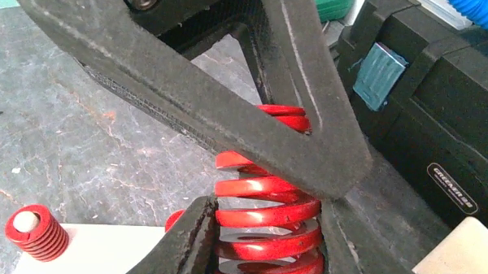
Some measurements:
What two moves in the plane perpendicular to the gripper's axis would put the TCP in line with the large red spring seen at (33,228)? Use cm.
Shift 17.6 cm to the left and 12.4 cm down.
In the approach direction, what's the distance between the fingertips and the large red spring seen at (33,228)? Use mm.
97 mm more.
